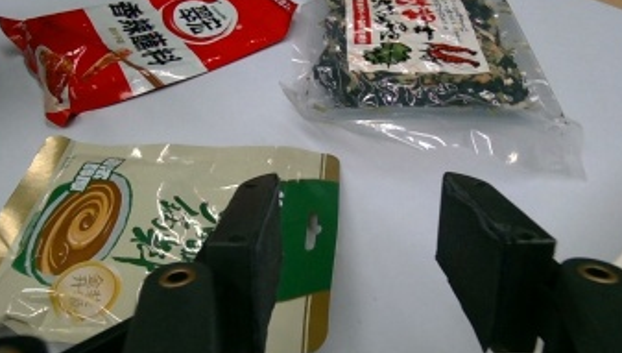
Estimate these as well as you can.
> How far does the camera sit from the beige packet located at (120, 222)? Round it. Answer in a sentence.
In camera coordinates, the beige packet located at (120, 222) has a depth of 8 inches.
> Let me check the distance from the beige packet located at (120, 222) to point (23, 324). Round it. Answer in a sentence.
In the real scene, the beige packet located at (120, 222) and point (23, 324) are separated by 2 inches, point to point.
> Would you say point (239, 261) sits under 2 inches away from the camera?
No.
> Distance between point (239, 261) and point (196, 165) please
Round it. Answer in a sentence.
A straight line from point (239, 261) to point (196, 165) would be 7 inches long.
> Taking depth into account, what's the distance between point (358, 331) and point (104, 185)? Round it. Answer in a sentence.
distance from point (358, 331) to point (104, 185) is roughly 6 inches
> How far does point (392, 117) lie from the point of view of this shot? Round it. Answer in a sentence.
From where the picture was taken, point (392, 117) is about 10 inches away.
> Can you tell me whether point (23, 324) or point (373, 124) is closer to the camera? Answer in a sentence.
Of point (23, 324) and point (373, 124), the one in front from the camera's view is point (23, 324).
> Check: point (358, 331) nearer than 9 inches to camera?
Yes.
